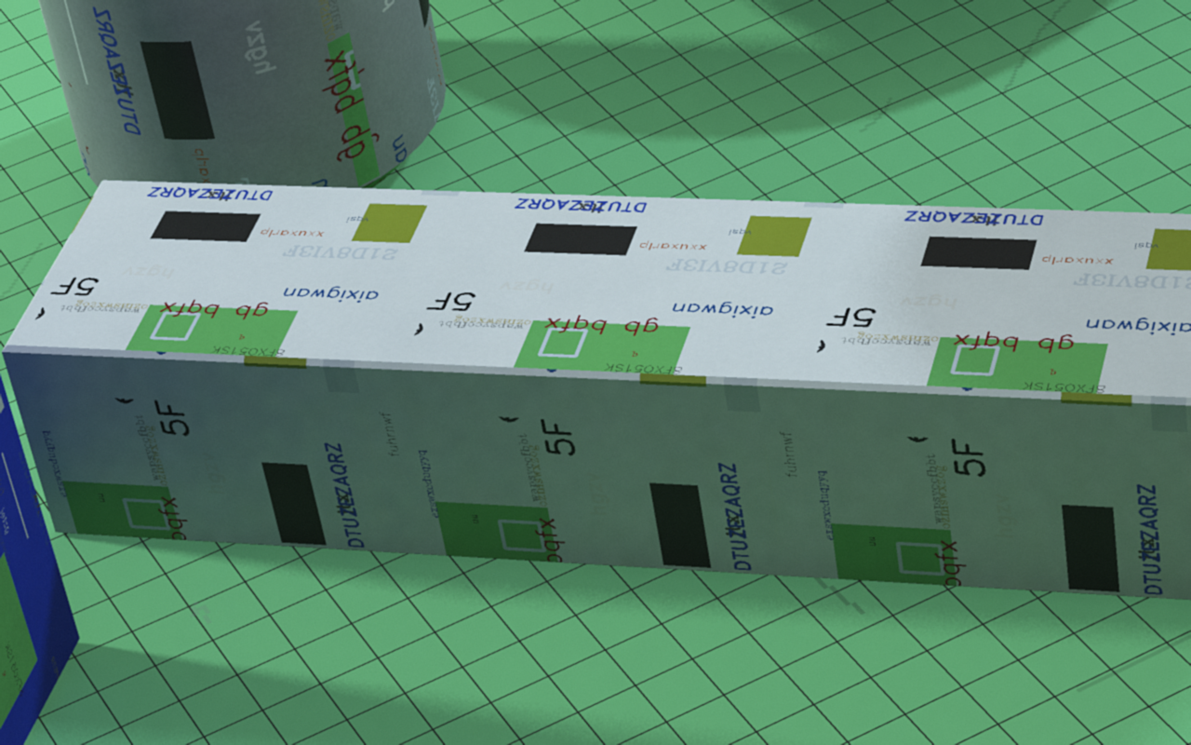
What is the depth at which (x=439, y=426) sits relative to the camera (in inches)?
22.73

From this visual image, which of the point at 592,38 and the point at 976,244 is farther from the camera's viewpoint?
the point at 592,38

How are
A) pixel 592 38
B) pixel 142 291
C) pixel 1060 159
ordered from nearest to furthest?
1. pixel 142 291
2. pixel 1060 159
3. pixel 592 38

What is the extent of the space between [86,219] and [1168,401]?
0.598 ft

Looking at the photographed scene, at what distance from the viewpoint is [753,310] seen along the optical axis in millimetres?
570

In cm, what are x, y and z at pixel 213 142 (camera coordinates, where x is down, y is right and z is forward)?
(-4.0, -6.6, 65.6)

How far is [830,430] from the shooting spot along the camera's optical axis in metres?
0.56

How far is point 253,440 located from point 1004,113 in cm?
15.9

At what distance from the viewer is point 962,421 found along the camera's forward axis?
0.55 m

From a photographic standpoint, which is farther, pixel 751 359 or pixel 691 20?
pixel 691 20

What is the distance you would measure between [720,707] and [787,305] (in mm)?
61

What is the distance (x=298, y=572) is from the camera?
59.7cm

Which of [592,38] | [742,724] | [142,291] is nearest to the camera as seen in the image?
[742,724]

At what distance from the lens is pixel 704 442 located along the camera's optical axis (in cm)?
56.6

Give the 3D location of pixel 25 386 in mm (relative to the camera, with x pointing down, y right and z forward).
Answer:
(2, -89, 594)

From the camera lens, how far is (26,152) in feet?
2.31

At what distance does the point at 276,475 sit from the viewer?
0.59 metres

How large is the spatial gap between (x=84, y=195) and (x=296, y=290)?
112mm

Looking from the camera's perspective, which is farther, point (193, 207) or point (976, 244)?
point (193, 207)

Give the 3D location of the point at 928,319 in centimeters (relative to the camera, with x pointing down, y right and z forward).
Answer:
(-0.8, 4.9, 56.2)

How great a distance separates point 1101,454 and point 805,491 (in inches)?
1.81

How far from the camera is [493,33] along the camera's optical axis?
2.344ft
